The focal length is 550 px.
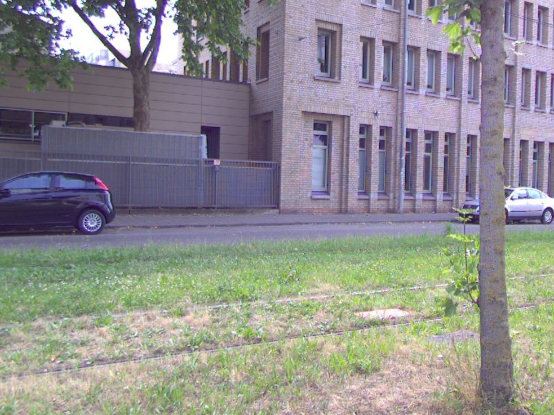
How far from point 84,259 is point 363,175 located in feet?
52.4

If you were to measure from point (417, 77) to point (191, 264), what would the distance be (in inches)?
749

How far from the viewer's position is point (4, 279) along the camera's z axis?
24.2 ft

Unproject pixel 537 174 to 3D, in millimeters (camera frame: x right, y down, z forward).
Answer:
(13884, -1662, 28410)

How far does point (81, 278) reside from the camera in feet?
24.0

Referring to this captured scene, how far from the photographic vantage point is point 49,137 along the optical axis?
17837mm

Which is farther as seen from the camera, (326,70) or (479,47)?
(326,70)

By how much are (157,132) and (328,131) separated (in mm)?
6953

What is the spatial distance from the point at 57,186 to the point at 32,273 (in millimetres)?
6483

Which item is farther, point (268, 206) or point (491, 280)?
point (268, 206)

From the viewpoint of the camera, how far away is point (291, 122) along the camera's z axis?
21316mm

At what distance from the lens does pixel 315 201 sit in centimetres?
2230

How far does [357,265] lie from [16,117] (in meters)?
20.7

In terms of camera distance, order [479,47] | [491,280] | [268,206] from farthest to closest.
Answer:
[268,206] → [491,280] → [479,47]

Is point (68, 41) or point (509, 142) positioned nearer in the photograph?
point (68, 41)

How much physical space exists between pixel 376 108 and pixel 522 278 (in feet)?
53.4

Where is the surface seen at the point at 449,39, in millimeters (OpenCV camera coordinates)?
(1049, -981, 3263)

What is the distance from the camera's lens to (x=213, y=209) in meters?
20.2

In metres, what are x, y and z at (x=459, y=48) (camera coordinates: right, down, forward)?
(1.12, -0.93, 3.28)

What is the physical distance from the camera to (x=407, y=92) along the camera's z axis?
24.0 meters

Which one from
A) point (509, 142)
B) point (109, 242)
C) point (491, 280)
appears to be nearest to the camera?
point (491, 280)

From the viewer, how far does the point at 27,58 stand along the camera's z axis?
16.2 meters

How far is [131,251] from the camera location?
9.69 meters
